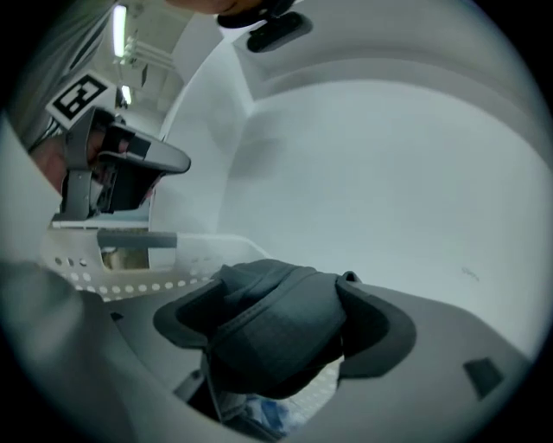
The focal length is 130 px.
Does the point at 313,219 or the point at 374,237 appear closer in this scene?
the point at 374,237

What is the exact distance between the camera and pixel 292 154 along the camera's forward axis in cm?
24.9

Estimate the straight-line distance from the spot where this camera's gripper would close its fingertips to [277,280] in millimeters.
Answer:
15

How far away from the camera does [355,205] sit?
0.591ft

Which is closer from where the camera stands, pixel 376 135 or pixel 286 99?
pixel 376 135

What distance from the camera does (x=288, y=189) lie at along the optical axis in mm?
252

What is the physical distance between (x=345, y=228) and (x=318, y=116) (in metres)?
0.225

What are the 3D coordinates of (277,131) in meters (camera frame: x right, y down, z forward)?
(0.004, -0.208, 0.273)

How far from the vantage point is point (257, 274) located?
102 mm

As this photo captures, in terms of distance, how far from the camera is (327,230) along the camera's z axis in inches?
8.02

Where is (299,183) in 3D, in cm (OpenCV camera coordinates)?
(4.3, -6.9, 23.8)

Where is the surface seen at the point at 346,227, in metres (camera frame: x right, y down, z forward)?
(0.109, 0.011, 0.187)

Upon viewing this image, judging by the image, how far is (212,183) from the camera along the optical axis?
34.1 centimetres

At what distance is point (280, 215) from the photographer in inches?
10.21

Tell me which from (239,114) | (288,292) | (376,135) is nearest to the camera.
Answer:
(288,292)

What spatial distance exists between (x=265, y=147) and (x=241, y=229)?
8.34 inches

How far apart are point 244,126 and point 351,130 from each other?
1.011 ft

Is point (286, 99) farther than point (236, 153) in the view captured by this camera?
No

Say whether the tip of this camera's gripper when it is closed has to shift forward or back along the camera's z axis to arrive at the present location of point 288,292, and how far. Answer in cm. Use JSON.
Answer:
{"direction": "back", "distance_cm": 2.5}

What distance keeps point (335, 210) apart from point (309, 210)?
45 mm

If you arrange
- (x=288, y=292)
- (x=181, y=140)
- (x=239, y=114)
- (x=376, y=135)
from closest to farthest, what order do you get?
(x=288, y=292)
(x=376, y=135)
(x=181, y=140)
(x=239, y=114)

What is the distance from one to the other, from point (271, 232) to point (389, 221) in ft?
0.678

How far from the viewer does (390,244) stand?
148 millimetres

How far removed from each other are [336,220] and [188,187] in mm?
345

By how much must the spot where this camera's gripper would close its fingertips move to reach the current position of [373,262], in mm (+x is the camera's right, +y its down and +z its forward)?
(149, 8, 54)

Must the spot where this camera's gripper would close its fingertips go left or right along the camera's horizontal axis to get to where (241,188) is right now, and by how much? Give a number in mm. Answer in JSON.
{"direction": "left", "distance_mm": 84}

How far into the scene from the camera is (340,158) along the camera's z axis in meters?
0.194
